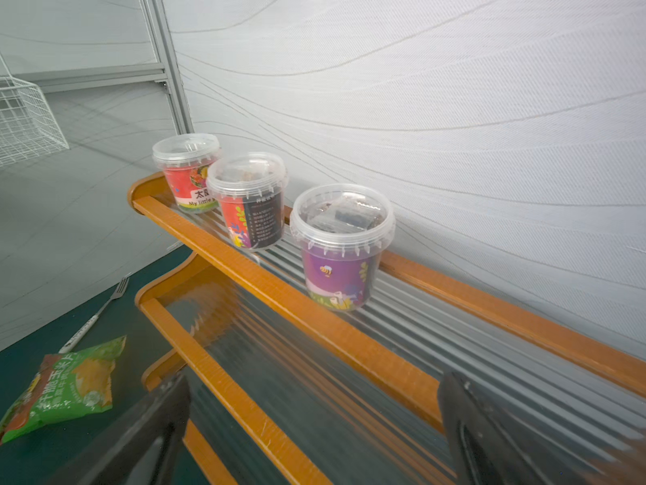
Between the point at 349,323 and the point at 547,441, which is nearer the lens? point at 547,441
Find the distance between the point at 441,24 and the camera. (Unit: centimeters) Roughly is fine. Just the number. 34
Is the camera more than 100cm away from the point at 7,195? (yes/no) No
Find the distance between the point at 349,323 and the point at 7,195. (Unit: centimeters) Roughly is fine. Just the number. 65
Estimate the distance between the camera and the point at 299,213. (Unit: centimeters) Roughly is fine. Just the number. 18
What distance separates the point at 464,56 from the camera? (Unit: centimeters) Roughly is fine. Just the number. 34
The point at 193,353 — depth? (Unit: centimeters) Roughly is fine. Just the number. 32
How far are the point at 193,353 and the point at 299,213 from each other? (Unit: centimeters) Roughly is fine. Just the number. 24
